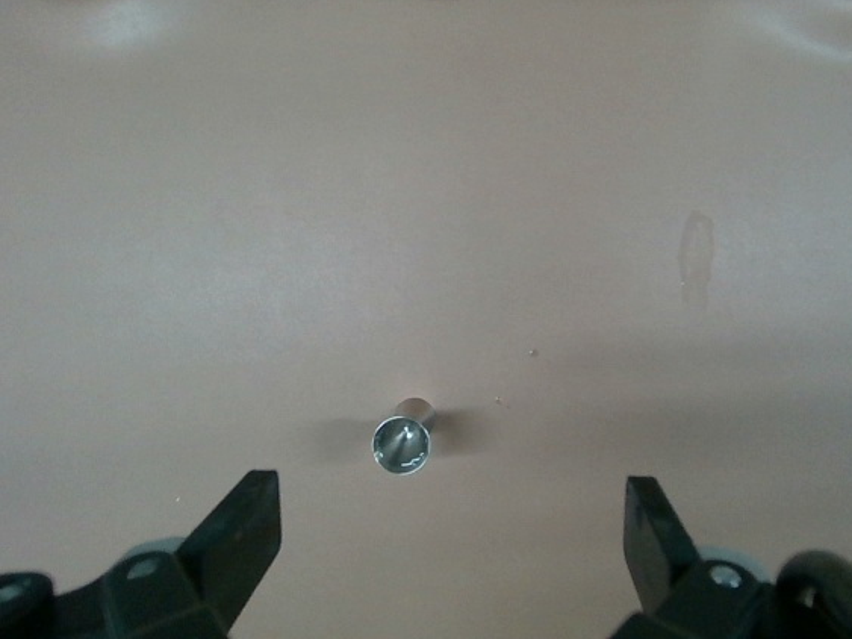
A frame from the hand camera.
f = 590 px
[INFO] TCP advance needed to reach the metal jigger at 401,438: 33.2 cm
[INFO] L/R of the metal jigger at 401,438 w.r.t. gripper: Left
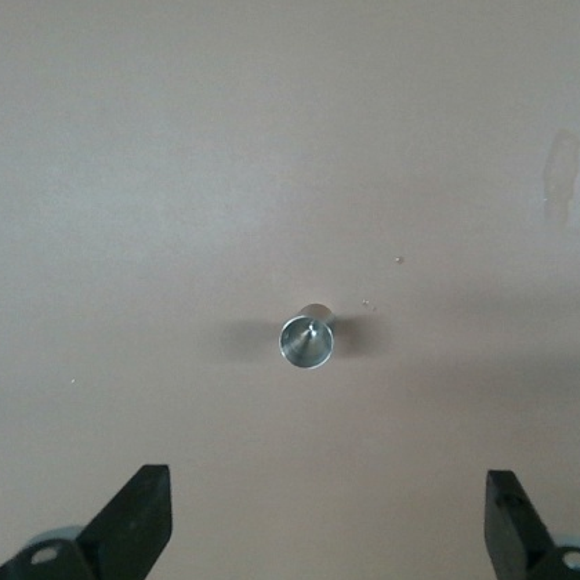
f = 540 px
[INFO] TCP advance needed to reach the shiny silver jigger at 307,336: 37.2 cm
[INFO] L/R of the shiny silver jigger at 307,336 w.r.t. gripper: Left
